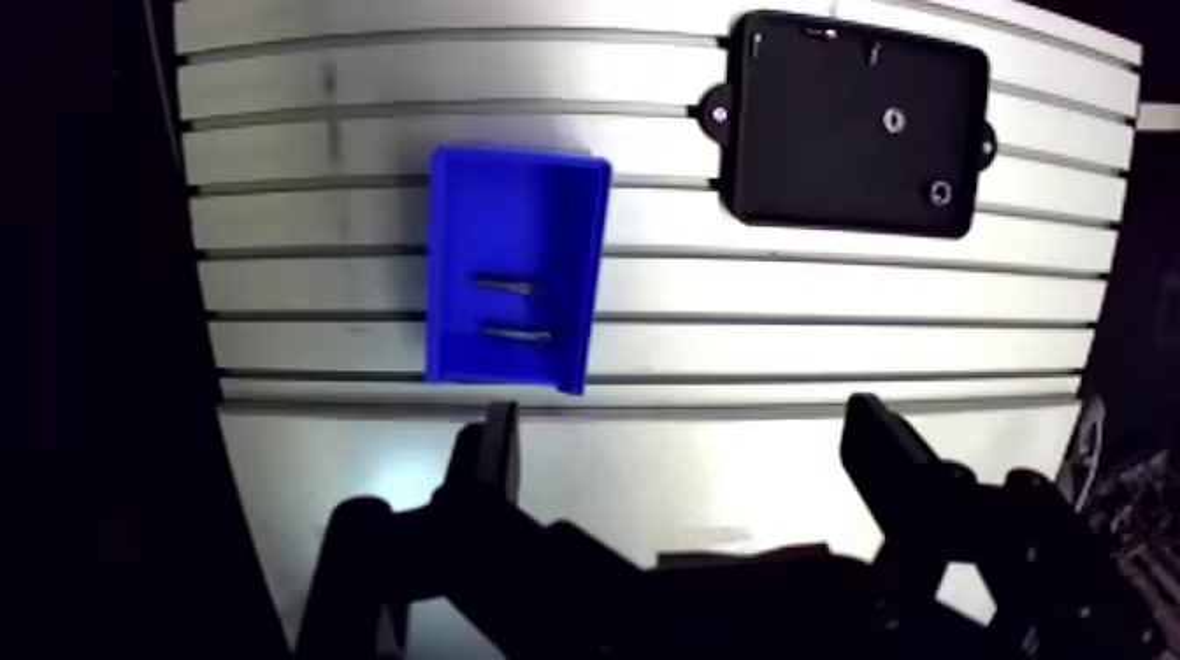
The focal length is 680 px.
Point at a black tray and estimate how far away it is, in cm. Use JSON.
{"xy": [841, 114], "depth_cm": 42.7}
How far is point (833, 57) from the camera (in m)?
0.41
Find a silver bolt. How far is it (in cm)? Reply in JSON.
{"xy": [894, 118], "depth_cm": 42.6}
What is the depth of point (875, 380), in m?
0.51
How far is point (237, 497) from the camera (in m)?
0.55
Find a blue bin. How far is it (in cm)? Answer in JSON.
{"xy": [518, 200], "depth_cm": 45.0}
